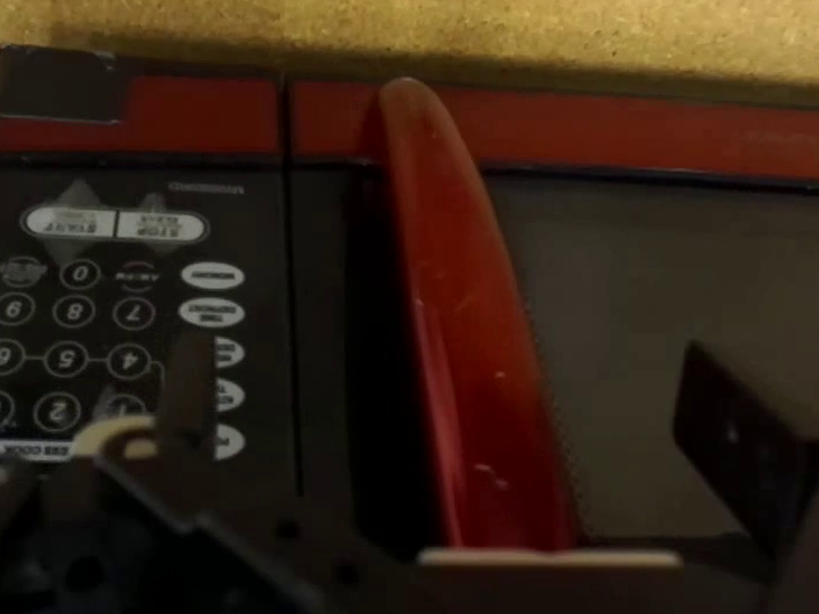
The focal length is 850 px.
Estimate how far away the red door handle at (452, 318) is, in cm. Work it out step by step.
Real size ≈ 2.5 cm
Endpoints: (412, 325), (524, 306)
Size in the image = √((524 − 412)² + (325 − 306)²) = 114 px
Depth = focal length × real size / size in the image = 850 × 2.5 / 114 = 18.6 cm
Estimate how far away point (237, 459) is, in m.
0.200
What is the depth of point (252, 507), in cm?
9.5
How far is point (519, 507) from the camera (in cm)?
15.6
